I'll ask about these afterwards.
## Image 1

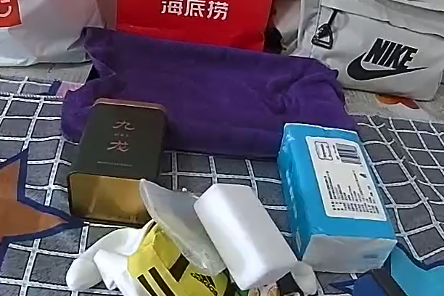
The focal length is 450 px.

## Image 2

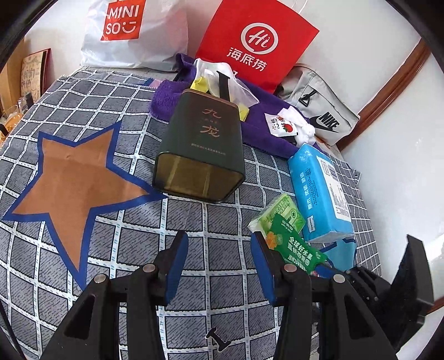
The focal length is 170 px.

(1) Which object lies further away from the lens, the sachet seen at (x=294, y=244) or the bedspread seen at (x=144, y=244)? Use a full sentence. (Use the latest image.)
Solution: From the camera's viewpoint, the farther of the sachet seen at (x=294, y=244) and the bedspread seen at (x=144, y=244) is the sachet.
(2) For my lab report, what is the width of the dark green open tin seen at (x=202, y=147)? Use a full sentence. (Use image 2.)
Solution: The dark green open tin seen at (x=202, y=147) measures 7.4 cm across.
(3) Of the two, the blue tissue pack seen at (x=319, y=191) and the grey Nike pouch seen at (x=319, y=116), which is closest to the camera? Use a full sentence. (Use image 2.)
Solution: Of the blue tissue pack seen at (x=319, y=191) and the grey Nike pouch seen at (x=319, y=116), the shallower in depth is the blue tissue pack.
